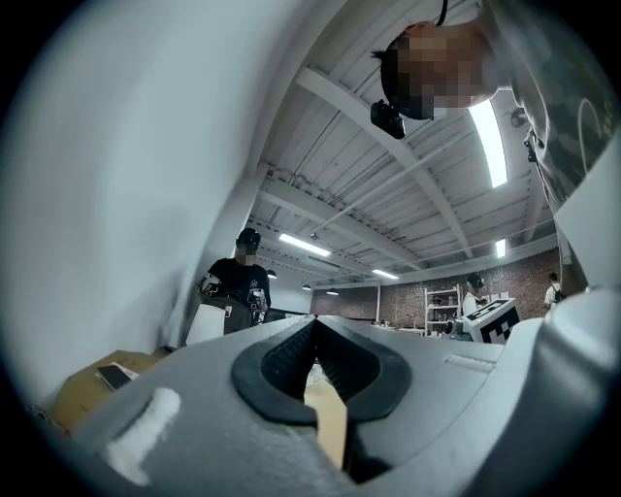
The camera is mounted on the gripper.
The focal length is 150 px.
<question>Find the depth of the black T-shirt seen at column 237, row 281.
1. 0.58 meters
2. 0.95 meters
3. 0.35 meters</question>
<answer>2.</answer>
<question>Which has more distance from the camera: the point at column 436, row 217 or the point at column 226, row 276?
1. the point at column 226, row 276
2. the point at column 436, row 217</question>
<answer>2.</answer>
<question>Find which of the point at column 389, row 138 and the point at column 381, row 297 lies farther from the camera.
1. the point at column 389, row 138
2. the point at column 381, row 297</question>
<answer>2.</answer>
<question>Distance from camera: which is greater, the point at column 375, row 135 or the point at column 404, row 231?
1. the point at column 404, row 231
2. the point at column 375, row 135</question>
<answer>1.</answer>
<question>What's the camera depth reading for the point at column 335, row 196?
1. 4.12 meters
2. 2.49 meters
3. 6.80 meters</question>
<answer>2.</answer>
